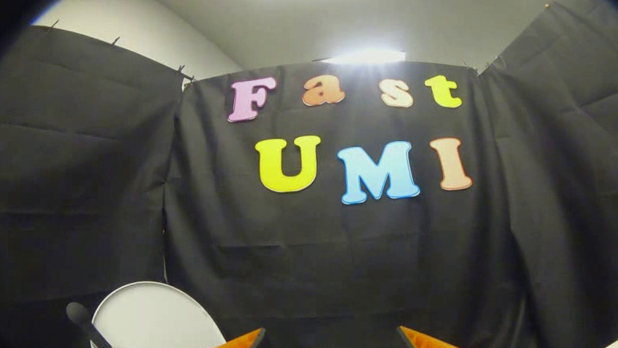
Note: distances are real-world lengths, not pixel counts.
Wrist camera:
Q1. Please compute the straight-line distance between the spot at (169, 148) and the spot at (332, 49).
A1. 255.4 cm.

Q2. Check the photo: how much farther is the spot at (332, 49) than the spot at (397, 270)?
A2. 200.7 cm.

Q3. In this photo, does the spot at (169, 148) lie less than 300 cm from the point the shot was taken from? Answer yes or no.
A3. Yes.

